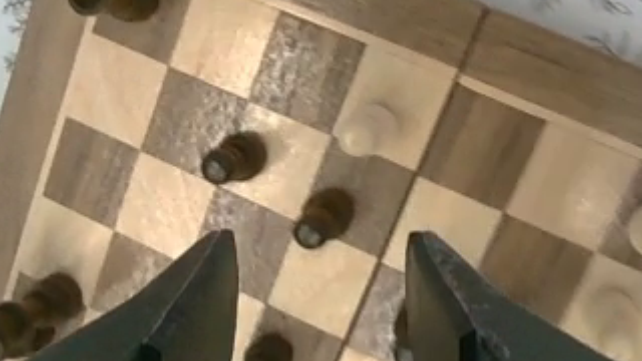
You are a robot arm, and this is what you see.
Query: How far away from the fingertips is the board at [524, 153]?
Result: roughly 108 mm
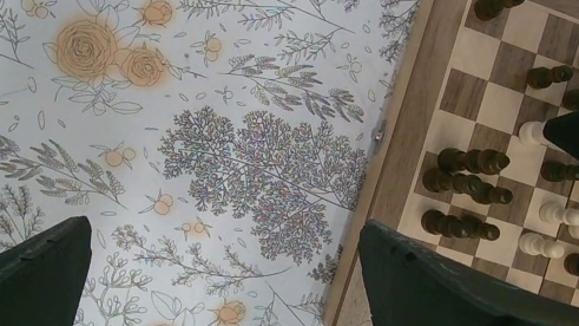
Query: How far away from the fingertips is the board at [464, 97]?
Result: roughly 253 mm
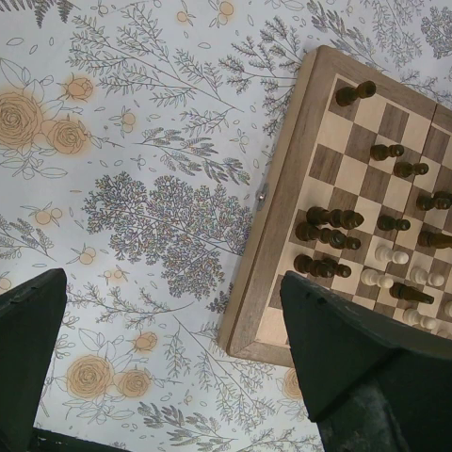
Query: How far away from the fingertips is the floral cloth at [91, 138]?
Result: roughly 186 mm
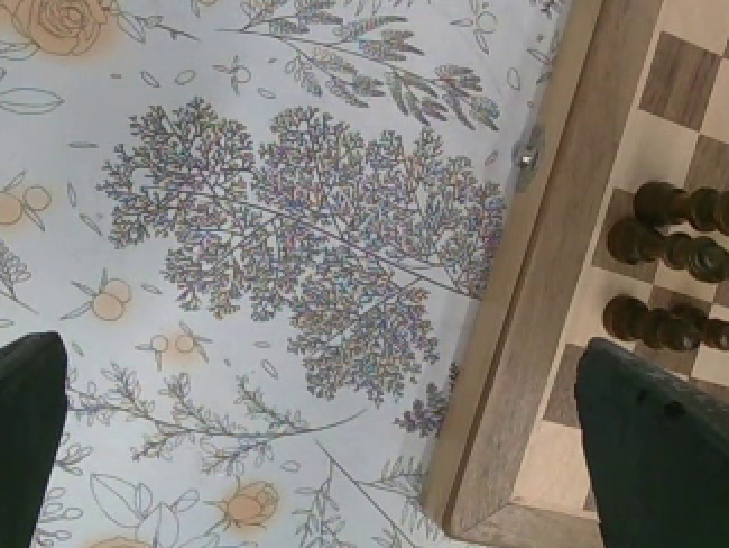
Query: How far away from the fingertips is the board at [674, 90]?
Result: roughly 240 mm
